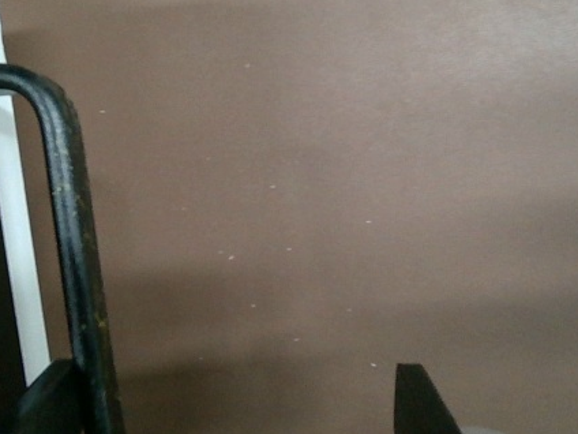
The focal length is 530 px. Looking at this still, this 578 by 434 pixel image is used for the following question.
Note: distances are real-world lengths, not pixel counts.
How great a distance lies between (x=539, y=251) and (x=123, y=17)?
26.3cm

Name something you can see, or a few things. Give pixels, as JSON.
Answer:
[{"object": "black wire handle", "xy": [75, 257]}]

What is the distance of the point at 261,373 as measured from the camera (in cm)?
30.1

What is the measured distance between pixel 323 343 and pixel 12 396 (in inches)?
6.75

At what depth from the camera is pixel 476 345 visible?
0.298m

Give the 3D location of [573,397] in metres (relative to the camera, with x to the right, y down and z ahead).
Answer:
(0.157, 0.100, 0.300)

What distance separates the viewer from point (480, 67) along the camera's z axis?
285 millimetres

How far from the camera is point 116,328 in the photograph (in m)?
0.299

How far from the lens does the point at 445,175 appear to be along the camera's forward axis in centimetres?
29.0

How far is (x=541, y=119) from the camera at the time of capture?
0.942ft

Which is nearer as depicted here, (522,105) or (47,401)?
(47,401)

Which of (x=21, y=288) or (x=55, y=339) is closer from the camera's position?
(x=21, y=288)

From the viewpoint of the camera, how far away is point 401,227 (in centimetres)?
29.3

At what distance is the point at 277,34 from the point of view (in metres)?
0.285

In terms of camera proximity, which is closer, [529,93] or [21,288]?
[21,288]

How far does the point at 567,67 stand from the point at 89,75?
0.262 meters

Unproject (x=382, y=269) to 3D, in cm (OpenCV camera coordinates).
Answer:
(5.1, 2.9, 29.5)

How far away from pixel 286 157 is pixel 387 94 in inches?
2.55
